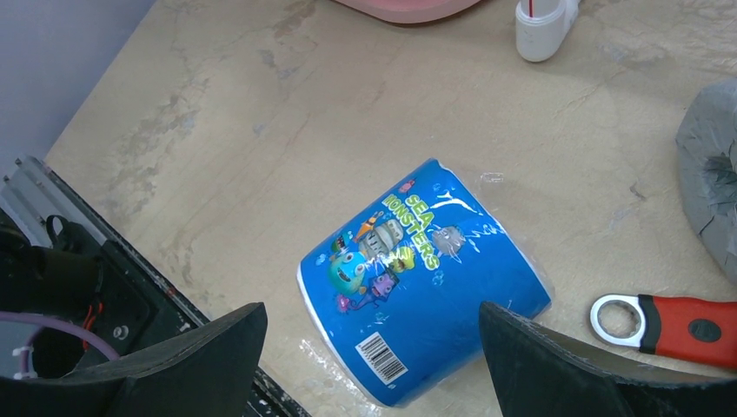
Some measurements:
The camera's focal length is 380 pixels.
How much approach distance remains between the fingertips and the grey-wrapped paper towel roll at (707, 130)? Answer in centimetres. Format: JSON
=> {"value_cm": 8.8}
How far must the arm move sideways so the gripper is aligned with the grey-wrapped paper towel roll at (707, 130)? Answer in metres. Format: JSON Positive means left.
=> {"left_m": -0.179}
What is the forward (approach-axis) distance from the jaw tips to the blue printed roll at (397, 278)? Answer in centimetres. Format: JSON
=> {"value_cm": 2.9}
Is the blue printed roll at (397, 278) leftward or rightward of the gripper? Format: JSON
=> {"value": "right"}
